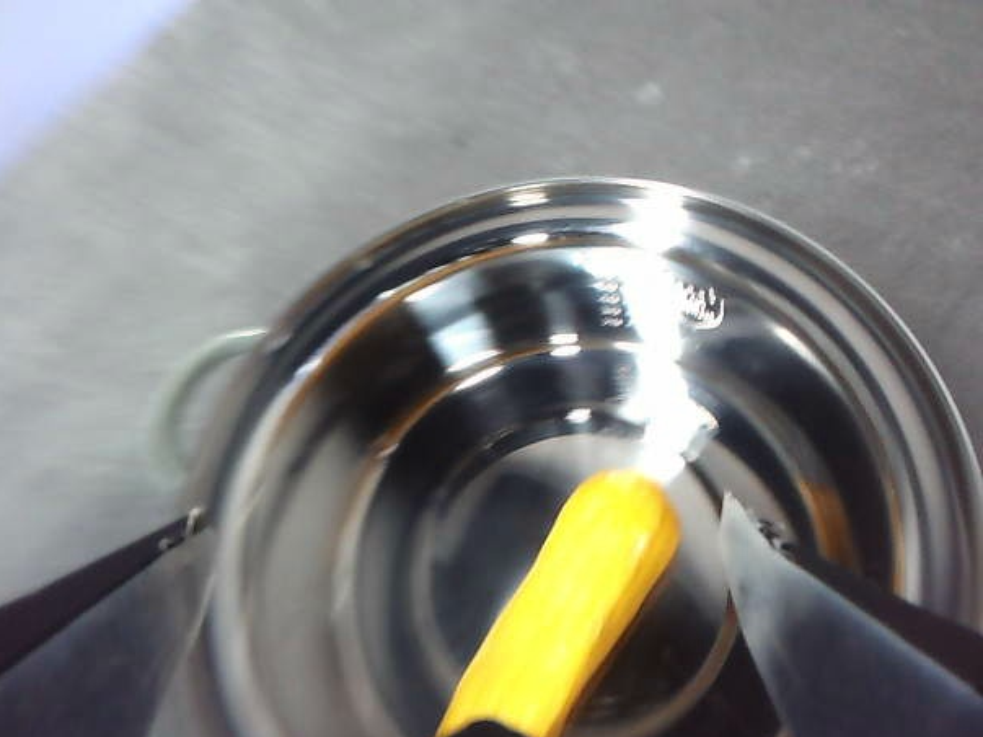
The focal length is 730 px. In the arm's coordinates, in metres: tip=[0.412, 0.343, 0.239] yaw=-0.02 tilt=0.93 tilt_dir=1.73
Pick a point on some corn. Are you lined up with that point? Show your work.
Corn: pixel (568, 609)
Spot straight below the gripper: (556, 661)
Gap right in the picture: about 0.005 m
Gap up in the picture: about 0.016 m
Picture right, in the arm's axes = (cos(yaw), sin(yaw)) = (cos(-0.02), sin(-0.02)) = (1.000, -0.020)
Picture up, in the arm's axes = (-sin(yaw), cos(yaw)) = (0.020, 1.000)
Move = gap right * picture right + gap up * picture up = 0.005 * (1.000, -0.020) + 0.016 * (0.020, 1.000) = (0.005, 0.016) m
Goal = tip + move = (0.412, 0.343) + (0.005, 0.016) = (0.417, 0.359) m
Length of the move = sqrt(0.005^2 + 0.016^2) = 0.017 m
Lined up (within 0.02 m)? 0.017 < 0.02, so yes
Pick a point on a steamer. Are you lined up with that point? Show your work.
Steamer: pixel (494, 473)
Spot straight below the gripper: (556, 661)
Gap right in the picture: about -0.030 m
Gap up in the picture: about 0.088 m
Picture right, in the arm's axes = (cos(yaw), sin(yaw)) = (cos(-0.02), sin(-0.02)) = (1.000, -0.020)
Picture up, in the arm's axes = (-sin(yaw), cos(yaw)) = (0.020, 1.000)
Move = gap right * picture right + gap up * picture up = -0.030 * (1.000, -0.020) + 0.088 * (0.020, 1.000) = (-0.028, 0.089) m
Goal = tip + move = (0.412, 0.343) + (-0.028, 0.089) = (0.384, 0.432) m
Length of the move = sqrt((-0.028)^2 + 0.089^2) = 0.093 m
Lined up (within 0.02 m)? 0.093 >= 0.02, so no
